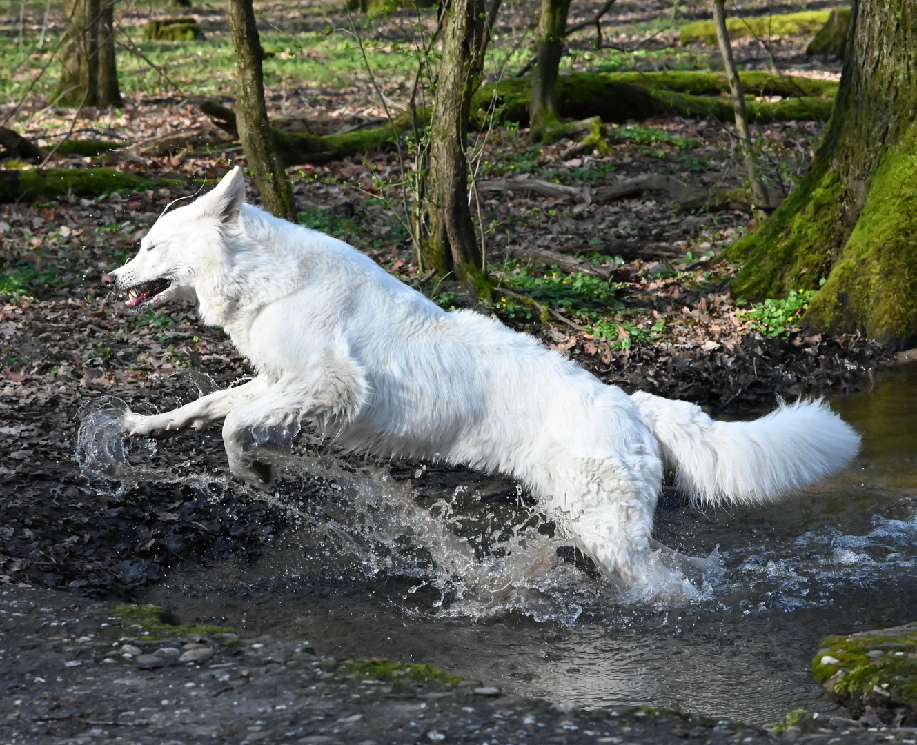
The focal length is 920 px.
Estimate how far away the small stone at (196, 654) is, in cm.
358.2
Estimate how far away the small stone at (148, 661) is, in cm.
353.5
